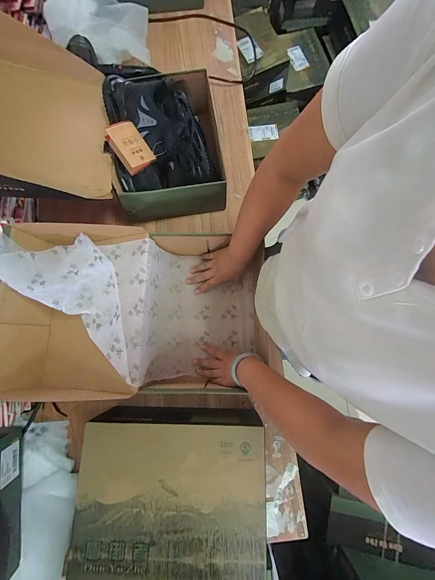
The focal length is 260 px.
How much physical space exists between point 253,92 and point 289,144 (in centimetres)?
105.0

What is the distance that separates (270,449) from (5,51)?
1.041 metres

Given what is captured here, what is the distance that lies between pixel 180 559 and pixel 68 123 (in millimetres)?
894

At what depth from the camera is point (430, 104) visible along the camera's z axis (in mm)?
166

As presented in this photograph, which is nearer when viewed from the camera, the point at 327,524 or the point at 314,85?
the point at 327,524

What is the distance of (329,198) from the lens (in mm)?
242

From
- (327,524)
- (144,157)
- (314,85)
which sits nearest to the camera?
(144,157)

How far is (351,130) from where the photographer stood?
242mm

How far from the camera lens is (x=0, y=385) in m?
0.507

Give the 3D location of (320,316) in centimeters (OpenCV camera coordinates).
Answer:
(10.6, 2.6, 25.7)

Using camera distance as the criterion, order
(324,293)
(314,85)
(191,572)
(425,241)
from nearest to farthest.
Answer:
(425,241)
(324,293)
(191,572)
(314,85)

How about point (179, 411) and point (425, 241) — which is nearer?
point (425, 241)

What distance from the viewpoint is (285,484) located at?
561 mm

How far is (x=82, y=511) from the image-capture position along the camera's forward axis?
0.442 metres

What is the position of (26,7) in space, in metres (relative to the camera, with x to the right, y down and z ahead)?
(-0.540, -0.806, 0.733)

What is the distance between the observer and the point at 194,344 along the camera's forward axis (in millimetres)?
630

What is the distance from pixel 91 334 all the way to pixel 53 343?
0.452 feet

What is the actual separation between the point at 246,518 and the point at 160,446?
0.187 m

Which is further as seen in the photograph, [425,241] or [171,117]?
[171,117]

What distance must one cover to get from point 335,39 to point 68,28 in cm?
127.5

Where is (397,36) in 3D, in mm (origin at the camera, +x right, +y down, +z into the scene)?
(136, -191, 186)

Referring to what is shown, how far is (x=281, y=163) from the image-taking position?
0.369 m

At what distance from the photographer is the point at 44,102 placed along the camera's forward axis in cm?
59.2
